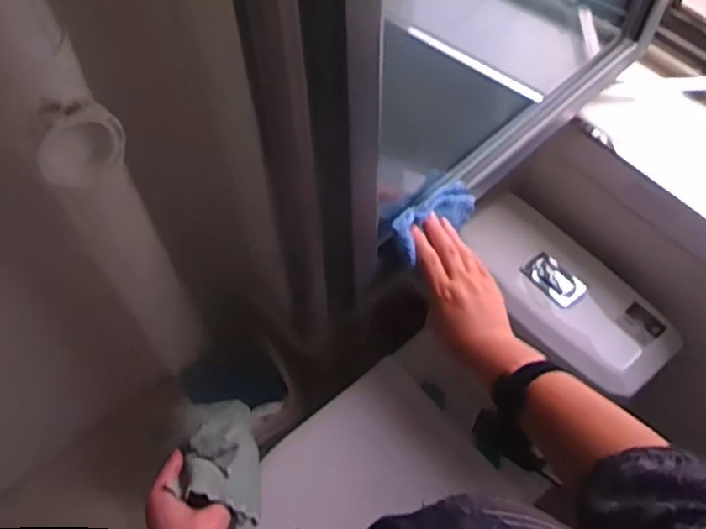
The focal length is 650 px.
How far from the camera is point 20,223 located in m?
1.40

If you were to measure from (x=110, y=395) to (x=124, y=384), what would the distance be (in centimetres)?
4.1

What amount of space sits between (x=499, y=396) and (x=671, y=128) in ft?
1.82

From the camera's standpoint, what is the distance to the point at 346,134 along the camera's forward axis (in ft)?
1.48

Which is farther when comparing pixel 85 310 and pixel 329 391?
pixel 85 310

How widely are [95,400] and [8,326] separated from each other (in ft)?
0.88

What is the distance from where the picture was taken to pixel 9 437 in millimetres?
1512

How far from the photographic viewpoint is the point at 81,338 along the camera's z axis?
1541mm

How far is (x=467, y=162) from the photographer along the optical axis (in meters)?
0.73

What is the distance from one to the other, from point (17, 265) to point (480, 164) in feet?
3.72

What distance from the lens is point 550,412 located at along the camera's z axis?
547mm

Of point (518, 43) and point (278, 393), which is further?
point (278, 393)

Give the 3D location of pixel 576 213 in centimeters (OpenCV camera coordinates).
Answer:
(34.4, -7.8, 100.5)

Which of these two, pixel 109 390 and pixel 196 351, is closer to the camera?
pixel 196 351

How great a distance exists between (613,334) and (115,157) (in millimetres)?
720

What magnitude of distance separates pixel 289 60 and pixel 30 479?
1.46 m

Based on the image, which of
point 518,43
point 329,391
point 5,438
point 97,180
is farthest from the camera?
point 5,438

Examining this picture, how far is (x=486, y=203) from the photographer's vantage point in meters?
1.01

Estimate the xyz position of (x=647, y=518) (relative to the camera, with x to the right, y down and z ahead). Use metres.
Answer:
(0.171, 0.147, 0.378)

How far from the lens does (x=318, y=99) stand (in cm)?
44.3

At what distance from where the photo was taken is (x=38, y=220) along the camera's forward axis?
142.0cm

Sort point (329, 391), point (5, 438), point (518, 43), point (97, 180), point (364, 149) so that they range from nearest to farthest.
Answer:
point (364, 149) < point (97, 180) < point (518, 43) < point (329, 391) < point (5, 438)

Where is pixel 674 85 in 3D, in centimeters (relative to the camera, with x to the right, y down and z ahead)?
(44.8, -25.0, 91.4)
